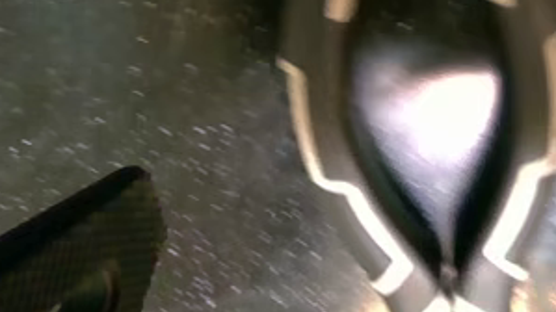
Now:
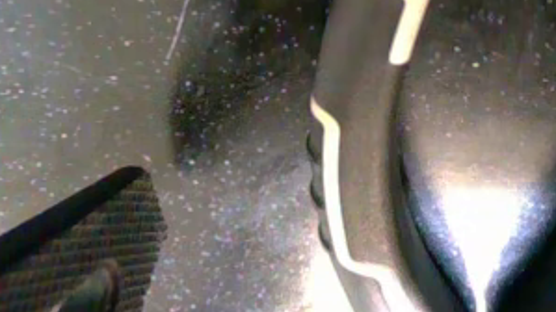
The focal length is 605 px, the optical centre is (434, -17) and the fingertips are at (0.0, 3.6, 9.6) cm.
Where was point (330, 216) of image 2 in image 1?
[302, 146]
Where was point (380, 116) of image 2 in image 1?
[332, 62]
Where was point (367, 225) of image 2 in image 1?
[334, 150]
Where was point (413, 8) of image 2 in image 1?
out of view
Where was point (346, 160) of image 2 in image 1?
[313, 102]
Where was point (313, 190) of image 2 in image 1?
[290, 131]
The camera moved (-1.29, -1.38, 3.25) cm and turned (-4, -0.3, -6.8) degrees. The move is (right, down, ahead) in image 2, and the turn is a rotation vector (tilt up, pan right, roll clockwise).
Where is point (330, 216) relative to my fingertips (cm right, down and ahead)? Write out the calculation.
Same point in image 1: (302, 146)
Lens distortion: small
Corrected for the turn = (302, 146) rotated by (4, 0.3, 6.8) degrees = (292, 85)
Parallax in y = 85 - 216 = -131 px
Pixels from centre = 85 - (-17) = 102 px
Depth = (focal length * move down - pixels from centre * move ahead) / parallax = (605 * (-1.38) - 102 * 3.25) / (-131) = (-834.9 - 331.5) / (-131) = -1166.4 / (-131) = 8.9 cm
Right of the camera = (x - centre x) * depth / focal length = (330 - 434) * 8.9 / 605 = -1.5 cm
Down from the camera = (y - centre y) * depth / focal length = (216 - (-17)) * 8.9 / 605 = 3.4 cm
Offset = (right, down, depth) - fingertips = (-1.5, 3.4, 8.9) - (0.0, 3.6, 9.6) = (-1.5, -0.2, -0.7) cm
Would closing now pinch that exact spot? yes
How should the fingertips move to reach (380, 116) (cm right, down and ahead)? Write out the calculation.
Same point in image 1: (332, 62)
Lens distortion: small
Corrected for the turn = (332, 62) rotated by (4, 0.3, 6.8) degrees = (330, 7)
Parallax in y = 7 - 116 = -109 px
Pixels from centre = 7 - (-17) = 24 px
Depth = (focal length * move down - pixels from centre * move ahead) / parallax = (605 * (-1.38) - 24 * 3.25) / (-109) = (-834.9 - 78) / (-109) = -912.9 / (-109) = 8.4 cm
Right of the camera = (x - centre x) * depth / focal length = (380 - 434) * 8.4 / 605 = -0.7 cm
Down from the camera = (y - centre y) * depth / focal length = (116 - (-17)) * 8.4 / 605 = 1.8 cm
Offset = (right, down, depth) - fingertips = (-0.7, 1.8, 8.4) - (0.0, 3.6, 9.6) = (-0.7, -1.8, -1.2) cm
Would closing now pinch that exact spot? no
